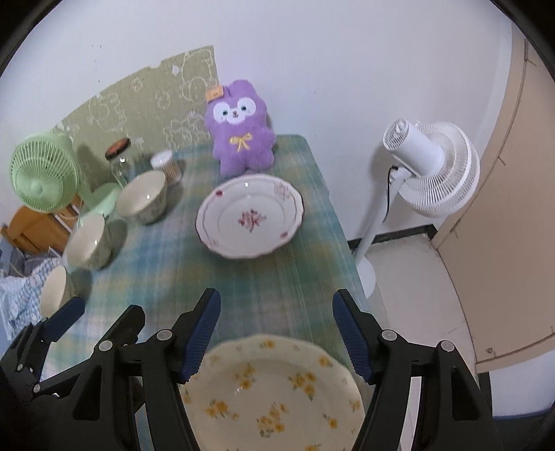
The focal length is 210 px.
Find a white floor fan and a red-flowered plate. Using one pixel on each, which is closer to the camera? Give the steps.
White floor fan: at (436, 177), depth ≈ 41.4 cm
Red-flowered plate: at (253, 213), depth ≈ 36.7 cm
Comparison: 36.7 < 41.4
Answer: red-flowered plate
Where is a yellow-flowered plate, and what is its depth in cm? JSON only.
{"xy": [259, 392], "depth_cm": 19.7}
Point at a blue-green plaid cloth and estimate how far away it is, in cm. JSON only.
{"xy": [162, 268], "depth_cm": 32.7}
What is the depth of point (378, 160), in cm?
63.8
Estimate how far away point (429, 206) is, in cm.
43.2
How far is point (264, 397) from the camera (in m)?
0.193
